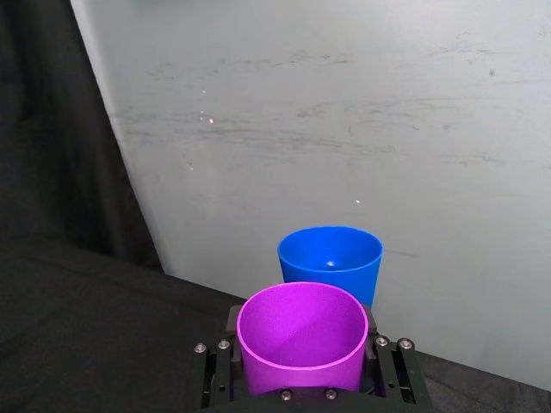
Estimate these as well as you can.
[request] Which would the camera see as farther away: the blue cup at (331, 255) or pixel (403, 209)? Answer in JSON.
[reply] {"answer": "pixel (403, 209)"}
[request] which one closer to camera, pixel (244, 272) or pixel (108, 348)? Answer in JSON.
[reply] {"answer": "pixel (108, 348)"}
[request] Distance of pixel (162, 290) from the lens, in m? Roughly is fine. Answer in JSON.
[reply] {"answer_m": 0.48}
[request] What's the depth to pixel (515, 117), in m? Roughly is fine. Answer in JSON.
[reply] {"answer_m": 0.45}
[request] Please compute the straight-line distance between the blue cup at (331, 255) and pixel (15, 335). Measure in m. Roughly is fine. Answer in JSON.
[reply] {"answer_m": 0.44}
